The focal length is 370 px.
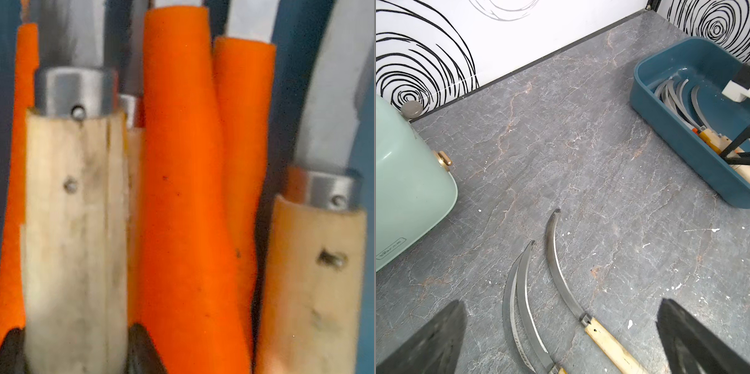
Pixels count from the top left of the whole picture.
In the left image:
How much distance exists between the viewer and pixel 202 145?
0.10 metres

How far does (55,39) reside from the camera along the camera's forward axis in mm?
65

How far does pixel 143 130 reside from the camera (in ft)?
0.32

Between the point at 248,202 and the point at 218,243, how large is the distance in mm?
13

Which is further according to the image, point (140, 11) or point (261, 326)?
point (261, 326)

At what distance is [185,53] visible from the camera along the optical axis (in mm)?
92

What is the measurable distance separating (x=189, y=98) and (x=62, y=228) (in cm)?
4.5

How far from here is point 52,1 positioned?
2.48 inches

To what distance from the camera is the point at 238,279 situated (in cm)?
10.5

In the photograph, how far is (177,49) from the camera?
3.61 inches

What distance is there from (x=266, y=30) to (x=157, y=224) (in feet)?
0.18

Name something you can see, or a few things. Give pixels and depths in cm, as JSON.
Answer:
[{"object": "pale wood-handled sickle", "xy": [74, 236], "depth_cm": 6.7}]

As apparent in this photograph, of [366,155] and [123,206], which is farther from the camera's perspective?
[366,155]

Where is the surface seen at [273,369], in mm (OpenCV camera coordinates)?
(20, 43, 112)

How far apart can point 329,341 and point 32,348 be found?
7.2 centimetres

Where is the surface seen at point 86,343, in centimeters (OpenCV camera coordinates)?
(-1.9, 2.8, 7.3)

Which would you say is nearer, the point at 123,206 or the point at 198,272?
the point at 123,206

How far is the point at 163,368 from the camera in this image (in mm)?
85
